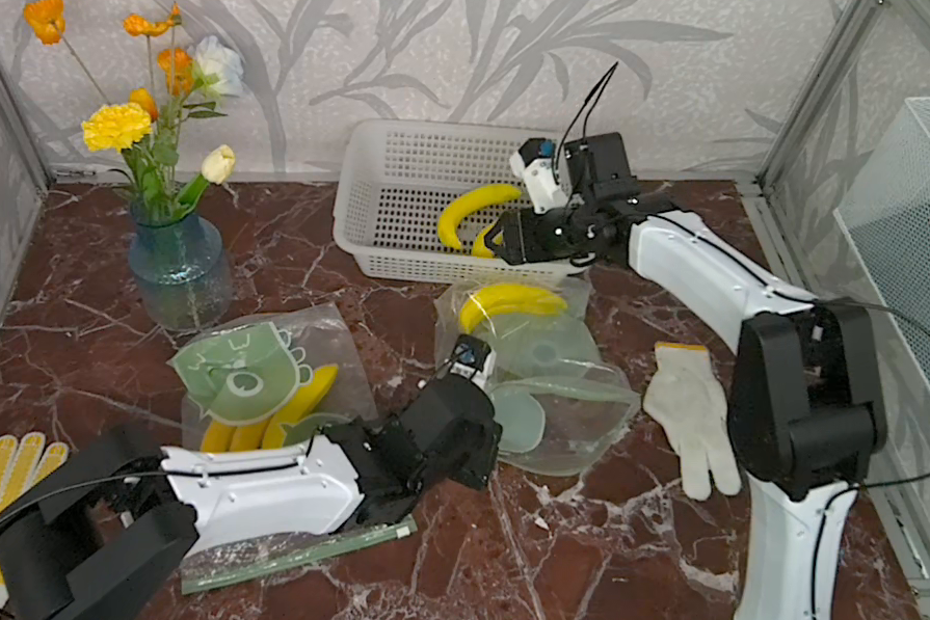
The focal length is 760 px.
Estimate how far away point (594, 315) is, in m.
1.07
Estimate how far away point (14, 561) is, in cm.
47.1
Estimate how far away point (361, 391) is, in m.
0.98
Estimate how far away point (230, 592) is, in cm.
83.3
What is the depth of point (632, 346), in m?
1.03
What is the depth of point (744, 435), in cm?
58.7
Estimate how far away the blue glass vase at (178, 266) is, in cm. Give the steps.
Endpoints: (130, 266), (227, 266)
Real size ≈ 12.1 cm
Size in the image = 227 − 130 = 97 px
Depth = focal length × real size ÷ size in the image = 760 × 12.1 ÷ 97 = 94.8 cm
